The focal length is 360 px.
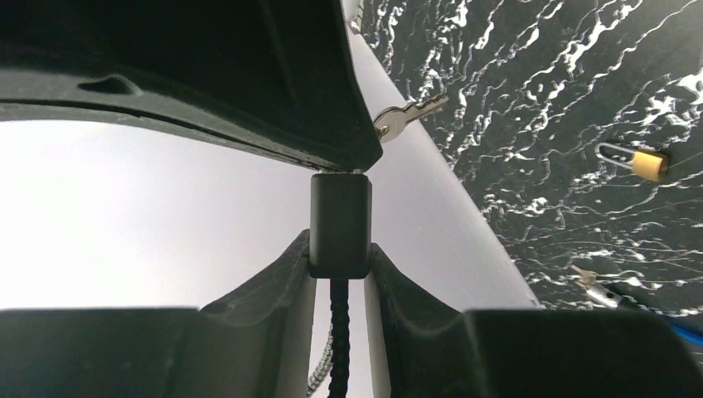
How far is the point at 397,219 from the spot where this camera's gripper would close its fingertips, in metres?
0.63

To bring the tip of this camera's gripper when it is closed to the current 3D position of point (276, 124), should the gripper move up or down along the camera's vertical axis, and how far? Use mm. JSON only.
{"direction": "up", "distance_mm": 37}

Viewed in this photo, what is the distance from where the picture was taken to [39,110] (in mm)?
70

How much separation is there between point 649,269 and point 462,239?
34.5 cm

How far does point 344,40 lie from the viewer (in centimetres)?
9.9

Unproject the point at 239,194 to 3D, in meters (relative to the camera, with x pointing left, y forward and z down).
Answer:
(0.226, 0.767, -0.017)

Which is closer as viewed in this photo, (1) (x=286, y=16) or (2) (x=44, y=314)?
(2) (x=44, y=314)

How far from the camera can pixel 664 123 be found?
0.35 meters

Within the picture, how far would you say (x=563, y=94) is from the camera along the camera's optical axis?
435 mm

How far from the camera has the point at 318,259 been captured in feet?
0.33

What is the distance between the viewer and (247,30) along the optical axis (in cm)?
8.4

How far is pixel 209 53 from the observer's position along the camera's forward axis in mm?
78

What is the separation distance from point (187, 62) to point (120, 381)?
0.07m

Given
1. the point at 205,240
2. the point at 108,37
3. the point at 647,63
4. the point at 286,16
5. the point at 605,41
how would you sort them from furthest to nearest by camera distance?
the point at 205,240 > the point at 605,41 > the point at 647,63 > the point at 286,16 > the point at 108,37

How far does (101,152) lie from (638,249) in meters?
0.97

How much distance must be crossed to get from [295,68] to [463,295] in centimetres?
72.5

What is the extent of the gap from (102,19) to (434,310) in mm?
84

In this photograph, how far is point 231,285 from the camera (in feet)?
2.36

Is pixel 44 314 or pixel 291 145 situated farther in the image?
pixel 291 145

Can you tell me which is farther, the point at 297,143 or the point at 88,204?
the point at 88,204

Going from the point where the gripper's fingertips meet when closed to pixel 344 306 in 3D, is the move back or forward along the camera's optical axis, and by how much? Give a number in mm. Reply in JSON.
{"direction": "back", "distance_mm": 40}

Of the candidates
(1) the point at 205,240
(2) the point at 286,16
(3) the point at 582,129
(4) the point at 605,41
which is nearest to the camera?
(2) the point at 286,16

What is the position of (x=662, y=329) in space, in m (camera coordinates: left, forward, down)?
(-0.029, 0.033, 0.012)

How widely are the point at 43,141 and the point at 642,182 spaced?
1.05 metres

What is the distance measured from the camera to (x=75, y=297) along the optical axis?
70.3cm

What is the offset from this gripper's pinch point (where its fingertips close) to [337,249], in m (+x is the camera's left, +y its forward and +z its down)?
(0.000, -0.047, -0.004)

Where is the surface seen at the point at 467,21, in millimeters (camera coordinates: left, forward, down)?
(-180, 520, -264)
